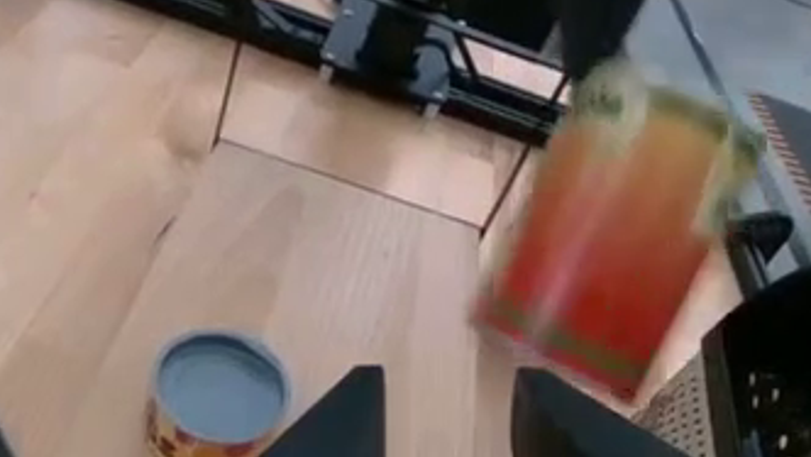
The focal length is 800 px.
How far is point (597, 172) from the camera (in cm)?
25.1
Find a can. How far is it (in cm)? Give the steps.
Position in the image: (650, 157)
Endpoints: (535, 183), (697, 269)
Size in pixels = √((697 - 535)² + (269 - 183)²) = 183 px
True size ≈ 5.8 cm
Depth = focal length · true size / size in pixels = 800 · 5.8 / 183 = 25.4 cm
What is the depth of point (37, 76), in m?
0.62
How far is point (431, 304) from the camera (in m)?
0.50
